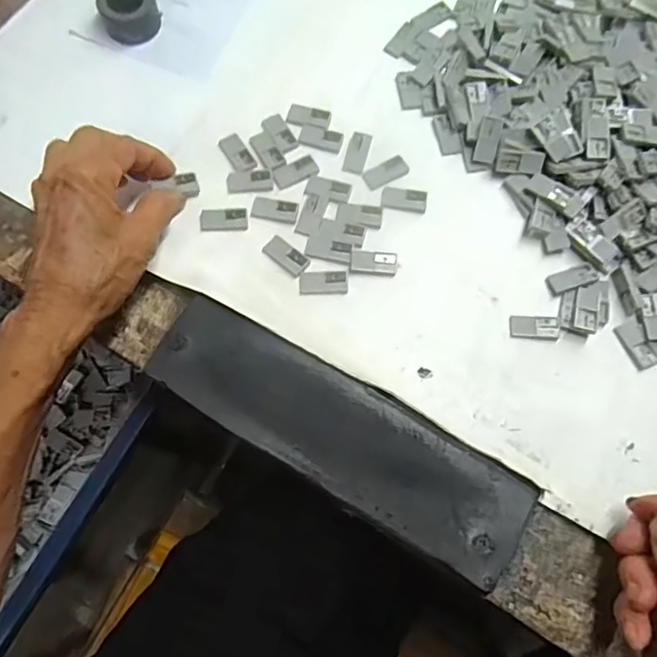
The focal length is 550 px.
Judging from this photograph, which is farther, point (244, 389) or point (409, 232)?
point (409, 232)

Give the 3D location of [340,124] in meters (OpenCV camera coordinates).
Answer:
(0.008, -0.136, 0.363)

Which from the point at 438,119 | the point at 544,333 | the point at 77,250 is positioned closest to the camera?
the point at 77,250

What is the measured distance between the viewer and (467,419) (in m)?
0.303

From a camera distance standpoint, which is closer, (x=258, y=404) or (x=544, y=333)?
(x=258, y=404)

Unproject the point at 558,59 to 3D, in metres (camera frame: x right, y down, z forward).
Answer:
(0.154, -0.180, 0.365)

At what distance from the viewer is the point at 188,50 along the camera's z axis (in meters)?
0.384

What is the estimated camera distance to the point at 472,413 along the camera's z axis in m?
0.305

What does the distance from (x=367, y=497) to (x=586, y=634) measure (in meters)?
0.129

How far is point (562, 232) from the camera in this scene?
0.339m

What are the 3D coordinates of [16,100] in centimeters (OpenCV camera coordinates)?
(-20.7, -15.1, 36.2)

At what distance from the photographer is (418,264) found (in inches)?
13.01

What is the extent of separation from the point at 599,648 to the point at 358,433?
0.161 meters

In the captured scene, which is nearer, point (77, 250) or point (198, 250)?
point (77, 250)

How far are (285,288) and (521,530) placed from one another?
0.596 ft

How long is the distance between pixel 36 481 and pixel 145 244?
0.252 m

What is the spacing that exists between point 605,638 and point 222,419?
0.738 ft

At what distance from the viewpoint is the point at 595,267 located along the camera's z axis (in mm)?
334

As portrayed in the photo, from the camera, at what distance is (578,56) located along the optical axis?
36.4 cm

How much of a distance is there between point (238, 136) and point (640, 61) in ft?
0.895

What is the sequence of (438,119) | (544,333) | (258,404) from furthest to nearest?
(438,119) > (544,333) > (258,404)

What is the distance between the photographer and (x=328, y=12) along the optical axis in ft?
1.297

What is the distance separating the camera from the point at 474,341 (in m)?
0.319
